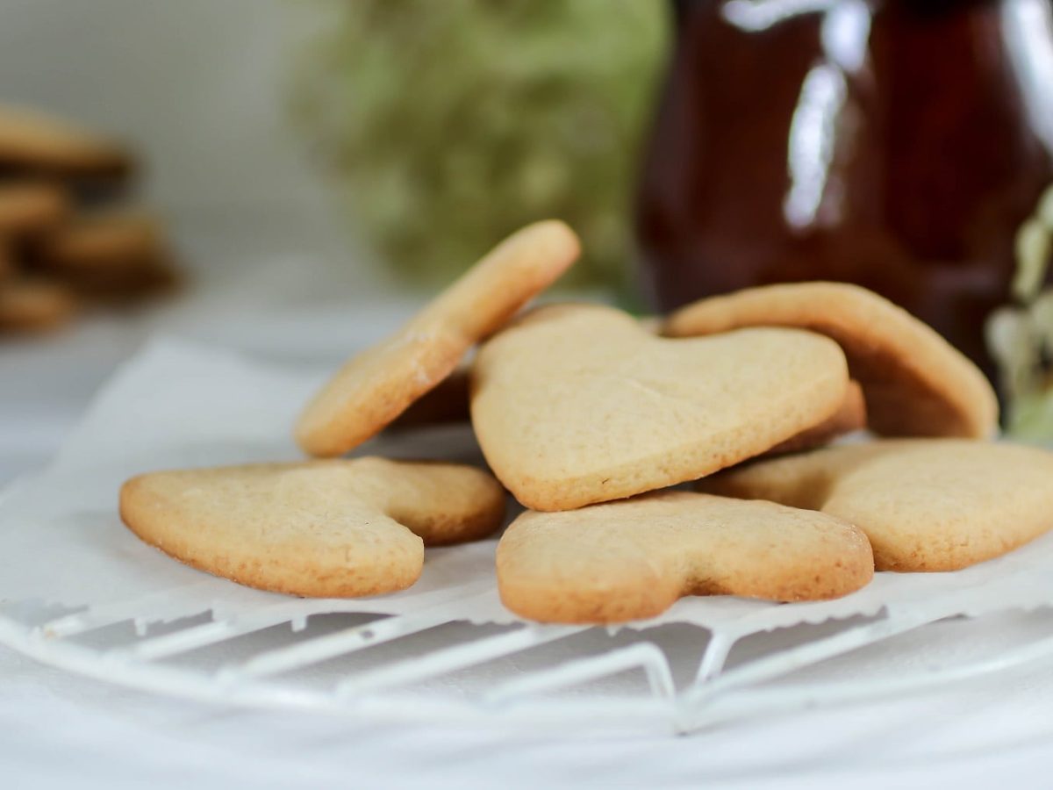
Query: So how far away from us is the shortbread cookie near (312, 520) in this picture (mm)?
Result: 315 millimeters, roughly.
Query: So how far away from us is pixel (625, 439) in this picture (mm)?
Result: 322 millimeters, roughly.
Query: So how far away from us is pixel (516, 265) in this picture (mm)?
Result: 362 millimeters, roughly.
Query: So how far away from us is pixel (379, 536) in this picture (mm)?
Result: 308 millimeters, roughly.
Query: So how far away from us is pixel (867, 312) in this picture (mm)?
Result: 351 millimeters, roughly.
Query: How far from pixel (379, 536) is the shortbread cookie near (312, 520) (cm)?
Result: Approximately 1.4 centimeters.
